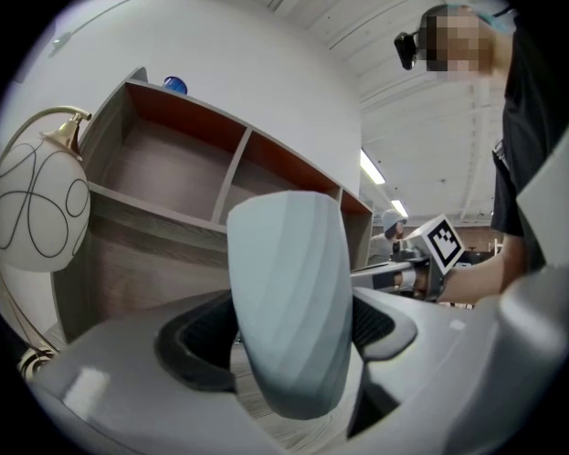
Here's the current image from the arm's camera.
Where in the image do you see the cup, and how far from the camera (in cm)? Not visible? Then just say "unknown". 291,311, 6.3 cm
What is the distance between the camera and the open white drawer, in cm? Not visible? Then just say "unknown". unknown
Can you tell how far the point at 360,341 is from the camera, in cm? 7.5 cm
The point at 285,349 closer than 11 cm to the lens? yes
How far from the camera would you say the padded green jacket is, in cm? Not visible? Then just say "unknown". unknown
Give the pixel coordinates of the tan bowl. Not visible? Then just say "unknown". unknown
